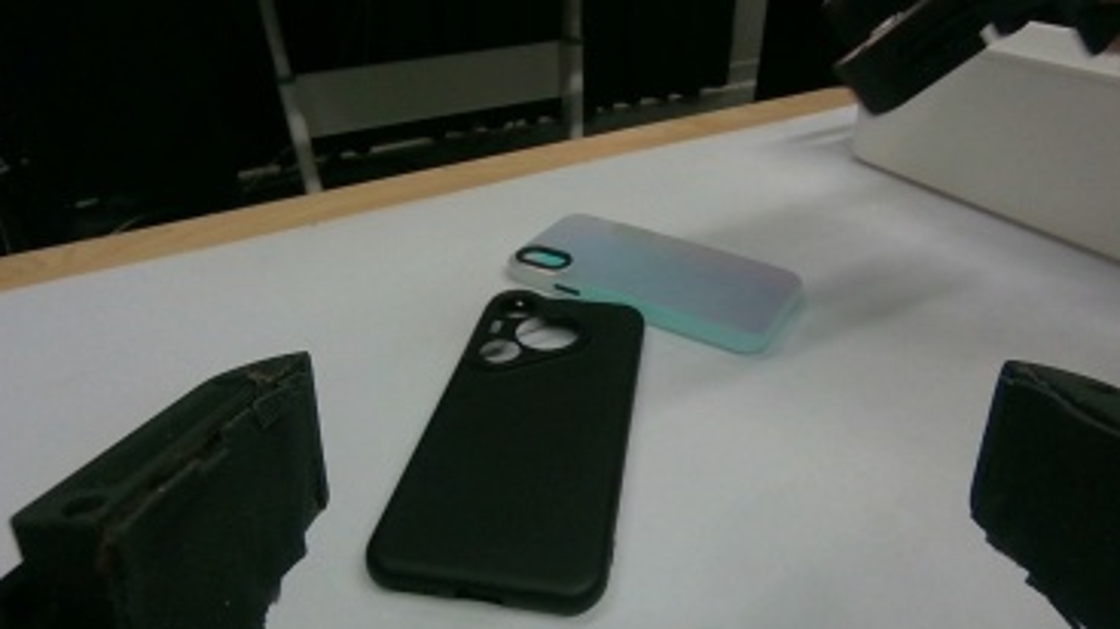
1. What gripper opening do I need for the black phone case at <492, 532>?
7.5 cm
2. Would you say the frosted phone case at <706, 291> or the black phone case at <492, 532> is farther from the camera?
The frosted phone case
